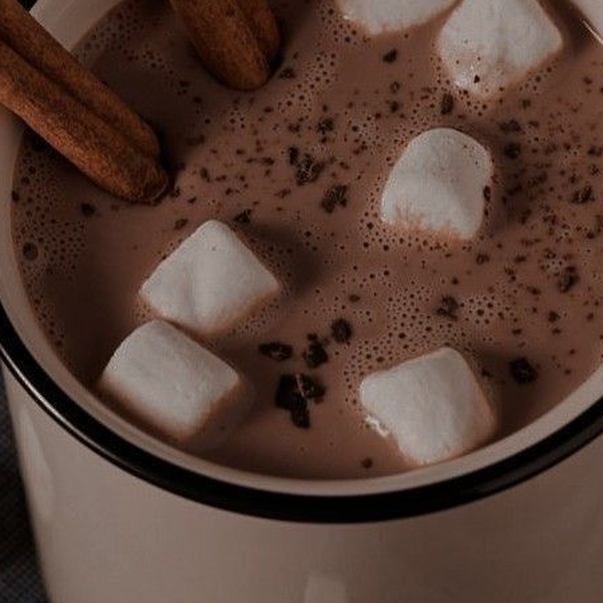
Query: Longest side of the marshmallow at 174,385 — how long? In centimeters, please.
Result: ~1.5 cm
